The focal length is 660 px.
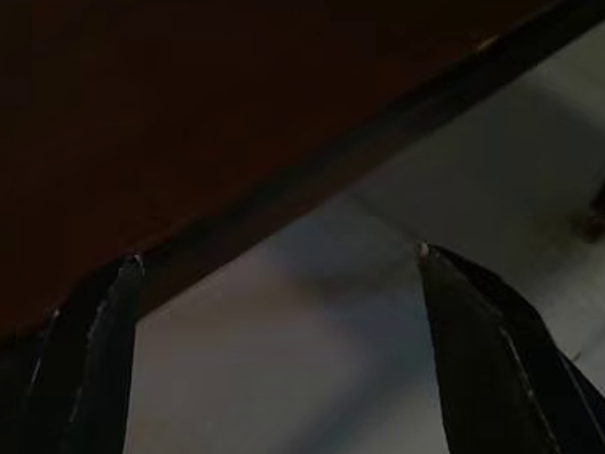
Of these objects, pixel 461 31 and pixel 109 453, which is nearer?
pixel 109 453

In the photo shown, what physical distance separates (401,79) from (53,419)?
208 millimetres

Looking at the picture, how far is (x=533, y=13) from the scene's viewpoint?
27.7 centimetres

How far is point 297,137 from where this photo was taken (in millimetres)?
232

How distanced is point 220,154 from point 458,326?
143 millimetres

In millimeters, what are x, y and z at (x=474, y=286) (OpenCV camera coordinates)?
(24, 8, 96)

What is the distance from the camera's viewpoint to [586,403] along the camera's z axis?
0.078 metres

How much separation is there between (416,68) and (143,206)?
119 millimetres

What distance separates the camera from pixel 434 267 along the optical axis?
0.367 feet

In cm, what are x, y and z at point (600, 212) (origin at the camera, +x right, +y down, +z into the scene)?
(44.8, -2.4, 104.0)

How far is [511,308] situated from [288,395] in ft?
2.642

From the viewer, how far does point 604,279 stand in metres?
1.015

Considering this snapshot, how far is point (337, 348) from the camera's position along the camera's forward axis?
91.0 cm

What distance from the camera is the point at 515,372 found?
82 mm

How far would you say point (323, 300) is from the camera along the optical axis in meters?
0.952

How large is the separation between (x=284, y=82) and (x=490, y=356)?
178 mm

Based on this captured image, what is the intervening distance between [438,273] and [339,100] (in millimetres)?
145

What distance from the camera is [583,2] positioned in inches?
11.52

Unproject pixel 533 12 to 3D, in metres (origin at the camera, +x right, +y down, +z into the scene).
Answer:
(0.096, -0.090, 0.278)
